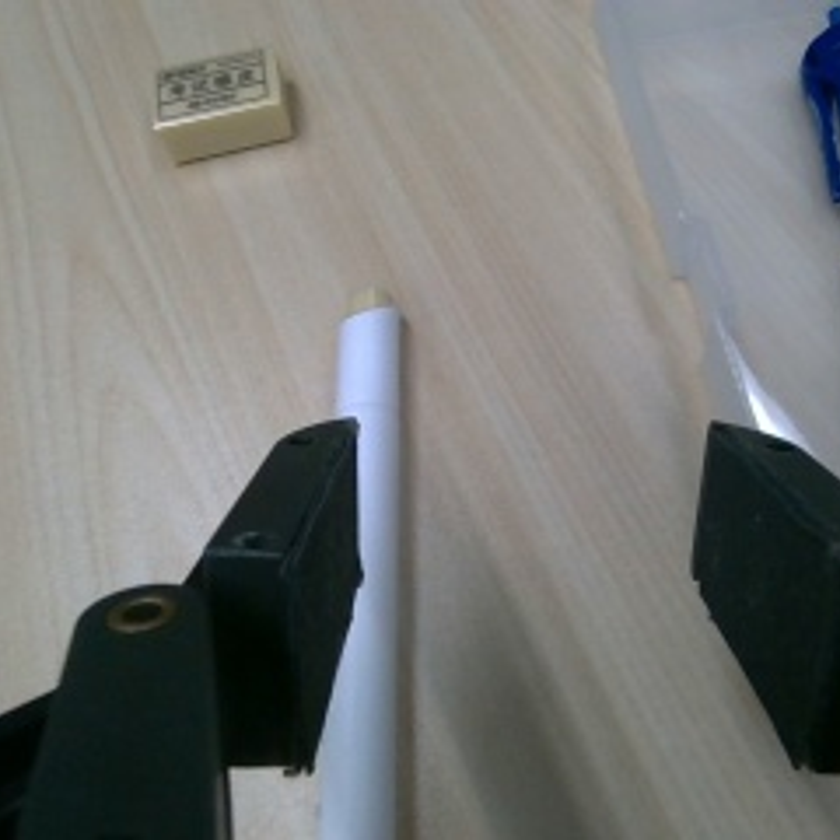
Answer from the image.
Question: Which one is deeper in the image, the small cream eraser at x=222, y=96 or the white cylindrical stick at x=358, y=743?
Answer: The small cream eraser.

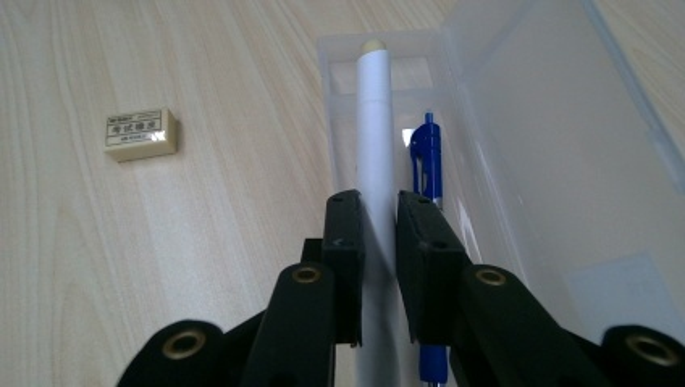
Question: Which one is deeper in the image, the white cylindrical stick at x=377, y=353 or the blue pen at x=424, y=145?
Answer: The blue pen.

